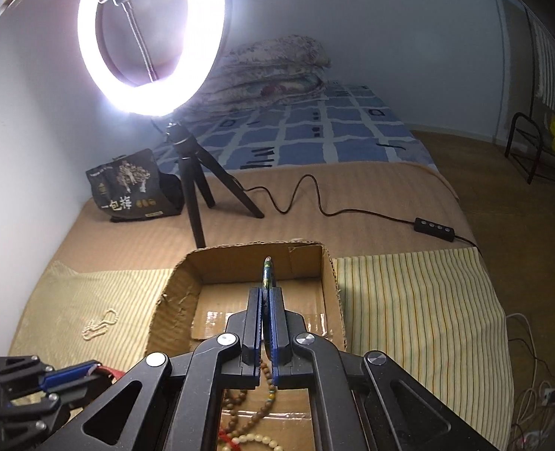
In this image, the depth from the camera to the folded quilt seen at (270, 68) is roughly 81.2 centimetres.
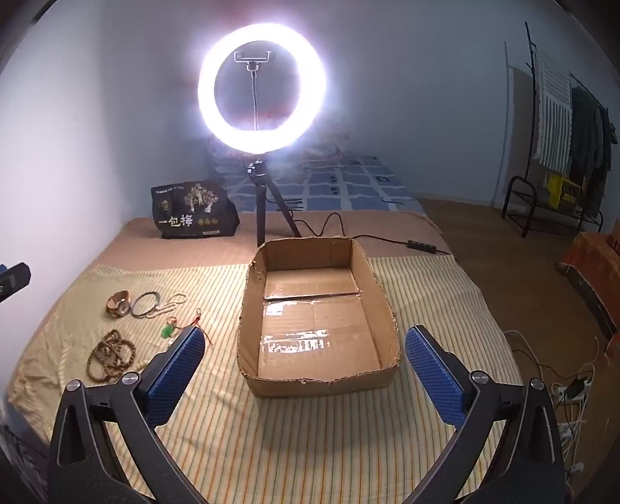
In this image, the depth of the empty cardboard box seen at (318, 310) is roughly 35.7 centimetres.
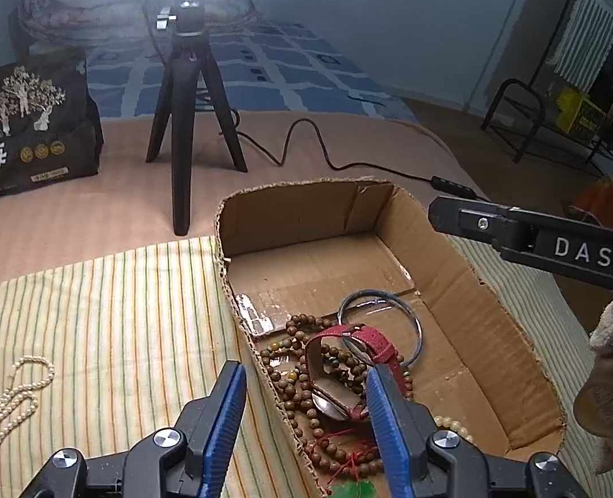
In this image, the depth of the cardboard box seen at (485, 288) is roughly 24.2 centimetres.
